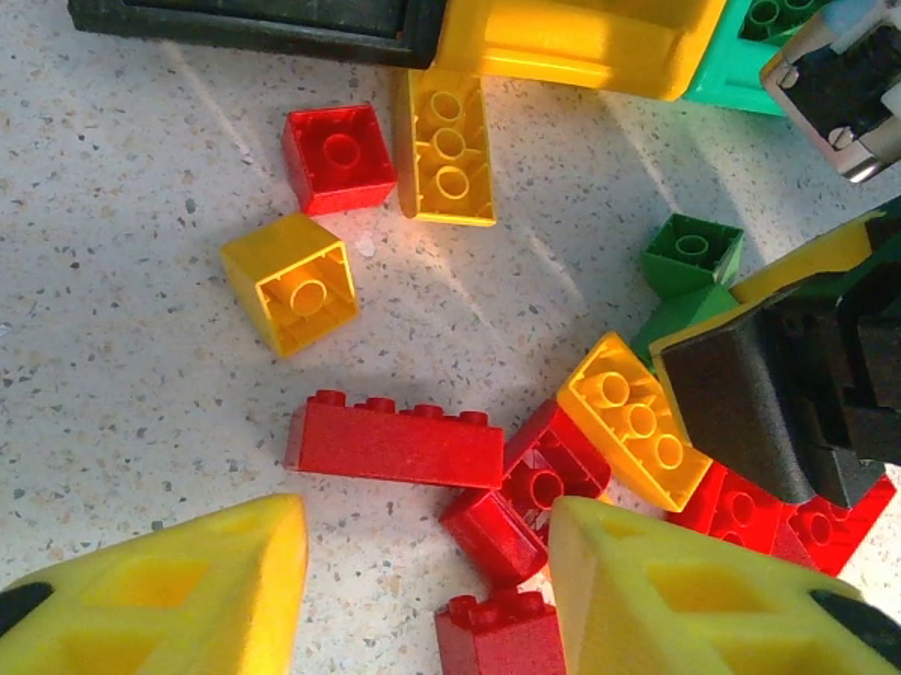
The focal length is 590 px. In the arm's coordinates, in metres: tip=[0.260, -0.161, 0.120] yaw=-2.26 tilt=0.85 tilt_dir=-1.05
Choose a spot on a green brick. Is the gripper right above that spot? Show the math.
Green brick: at (695, 253)
Spot straight below the gripper: (302, 512)
Error right in the picture ≈ 0.157 m
Error up in the picture ≈ 0.106 m
Picture right, in the arm's axes = (cos(yaw), sin(yaw)) = (cos(-2.26), sin(-2.26)) = (-0.636, -0.772)
Picture up, in the arm's axes = (-sin(yaw), cos(yaw)) = (0.772, -0.636)
Move = error right × picture right + error up × picture up = 0.157 × (-0.636, -0.772) + 0.106 × (0.772, -0.636) = (-0.018, -0.189) m
Target = tip + move = (0.260, -0.161) + (-0.018, -0.189) = (0.242, -0.350) m
Length of the move = √((-0.018)² + (-0.189)²) = 0.190 m
Lined up (within 0.02 m)? 0.190 ≥ 0.02, so no
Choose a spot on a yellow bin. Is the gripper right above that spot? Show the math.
Yellow bin: at (615, 20)
Spot straight below the gripper: (302, 512)
Error right in the picture ≈ 0.103 m
Error up in the picture ≈ 0.189 m
Picture right, in the arm's axes = (cos(yaw), sin(yaw)) = (cos(-2.26), sin(-2.26)) = (-0.636, -0.772)
Picture up, in the arm's axes = (-sin(yaw), cos(yaw)) = (0.772, -0.636)
Move = error right × picture right + error up × picture up = 0.103 × (-0.636, -0.772) + 0.189 × (0.772, -0.636) = (0.080, -0.200) m
Target = tip + move = (0.260, -0.161) + (0.080, -0.200) = (0.340, -0.361) m
Length of the move = √(0.080² + (-0.200)²) = 0.215 m
Lined up (within 0.02 m)? 0.215 ≥ 0.02, so no
